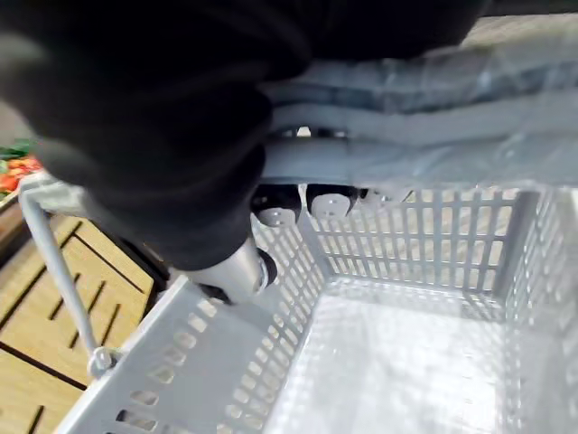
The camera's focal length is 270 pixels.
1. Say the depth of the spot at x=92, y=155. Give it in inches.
2.0 inches
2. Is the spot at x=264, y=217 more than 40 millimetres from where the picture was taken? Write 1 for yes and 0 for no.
1
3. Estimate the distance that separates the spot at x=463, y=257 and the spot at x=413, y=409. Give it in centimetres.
16.1 centimetres
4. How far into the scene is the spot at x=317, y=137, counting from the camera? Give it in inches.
2.8 inches
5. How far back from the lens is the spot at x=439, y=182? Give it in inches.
2.5 inches
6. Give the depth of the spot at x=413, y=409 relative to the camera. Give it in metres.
0.272 metres
